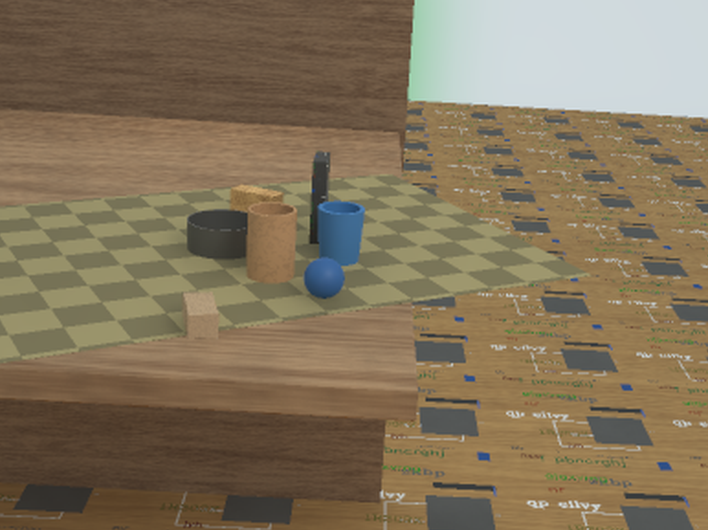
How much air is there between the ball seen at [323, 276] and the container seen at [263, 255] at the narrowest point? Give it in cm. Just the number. 3.5
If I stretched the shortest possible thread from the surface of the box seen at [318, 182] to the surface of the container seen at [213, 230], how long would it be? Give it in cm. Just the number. 5.9
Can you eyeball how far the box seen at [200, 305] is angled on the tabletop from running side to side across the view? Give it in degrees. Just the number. 77
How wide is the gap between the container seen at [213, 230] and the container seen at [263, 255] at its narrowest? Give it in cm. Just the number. 3.4
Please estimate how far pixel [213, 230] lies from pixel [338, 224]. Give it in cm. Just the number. 13.2
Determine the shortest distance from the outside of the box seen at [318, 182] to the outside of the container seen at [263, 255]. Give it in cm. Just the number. 8.9
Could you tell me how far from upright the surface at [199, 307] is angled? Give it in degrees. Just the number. 88
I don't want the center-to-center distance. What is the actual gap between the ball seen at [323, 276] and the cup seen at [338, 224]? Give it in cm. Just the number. 7.4
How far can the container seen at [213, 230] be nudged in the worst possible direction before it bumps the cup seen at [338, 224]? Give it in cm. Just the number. 6.6
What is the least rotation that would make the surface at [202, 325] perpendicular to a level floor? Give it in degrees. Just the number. 0
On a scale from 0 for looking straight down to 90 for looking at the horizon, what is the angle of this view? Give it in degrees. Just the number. 71
